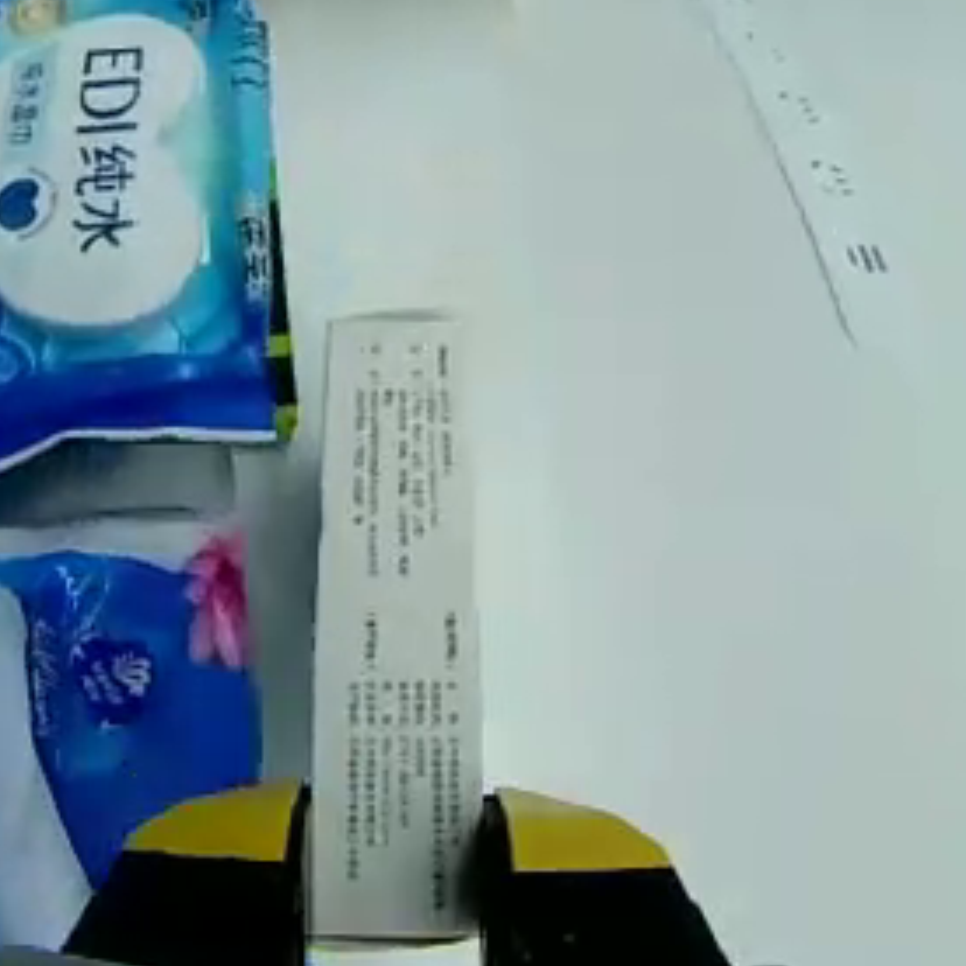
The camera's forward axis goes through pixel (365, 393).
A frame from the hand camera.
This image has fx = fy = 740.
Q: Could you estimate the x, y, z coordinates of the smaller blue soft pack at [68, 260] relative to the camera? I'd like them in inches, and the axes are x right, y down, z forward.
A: (-3.1, -1.8, 6.5)
